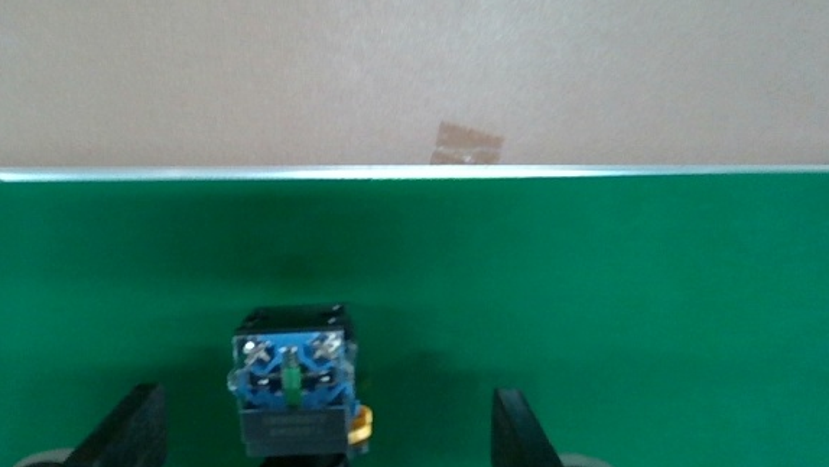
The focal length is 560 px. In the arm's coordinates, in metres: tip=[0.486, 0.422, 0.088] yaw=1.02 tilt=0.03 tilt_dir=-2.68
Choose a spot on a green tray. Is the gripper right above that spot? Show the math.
Green tray: at (653, 308)
Where the gripper would land: (333, 402)
Gap right in the picture ≈ 0.105 m
Gap up in the picture ≈ 0.019 m
Picture right, in the arm's axes = (cos(yaw), sin(yaw)) = (cos(1.02), sin(1.02)) = (0.523, 0.852)
Picture up, in the arm's axes = (-sin(yaw), cos(yaw)) = (-0.852, 0.523)
Move = gap right * picture right + gap up * picture up = 0.105 * (0.523, 0.852) + 0.019 * (-0.852, 0.523) = (0.039, 0.099) m
New position = tip + move = (0.486, 0.422) + (0.039, 0.099) = (0.525, 0.521) m
Distance to move = sqrt(0.039^2 + 0.099^2) = 0.106 m
Lined up (within 0.02 m)? 0.106 >= 0.02, so no
